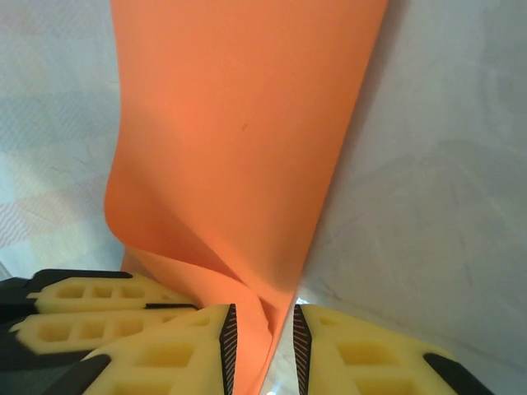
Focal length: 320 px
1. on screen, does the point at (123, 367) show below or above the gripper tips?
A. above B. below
B.
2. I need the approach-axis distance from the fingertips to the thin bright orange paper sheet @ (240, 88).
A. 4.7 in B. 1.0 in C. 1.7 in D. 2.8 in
B.
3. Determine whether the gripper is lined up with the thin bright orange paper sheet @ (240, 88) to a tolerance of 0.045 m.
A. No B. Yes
A.
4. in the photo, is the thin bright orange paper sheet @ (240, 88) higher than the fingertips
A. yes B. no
A.
